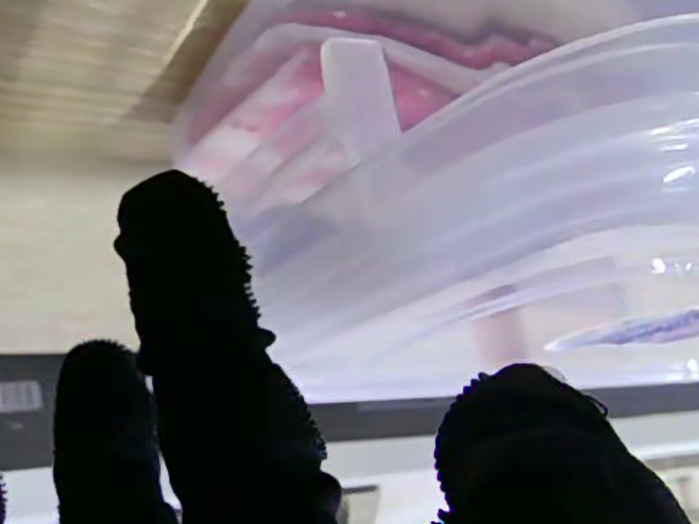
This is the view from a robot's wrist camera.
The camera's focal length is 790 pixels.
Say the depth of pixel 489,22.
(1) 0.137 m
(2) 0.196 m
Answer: 2
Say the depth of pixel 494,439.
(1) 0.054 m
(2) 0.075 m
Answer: 2
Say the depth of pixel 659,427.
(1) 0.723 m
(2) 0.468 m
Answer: 1
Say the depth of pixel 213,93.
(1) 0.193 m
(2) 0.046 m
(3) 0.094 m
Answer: 1
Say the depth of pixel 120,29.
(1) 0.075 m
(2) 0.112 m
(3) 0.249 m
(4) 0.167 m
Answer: 4
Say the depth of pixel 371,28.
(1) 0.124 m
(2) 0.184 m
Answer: 2
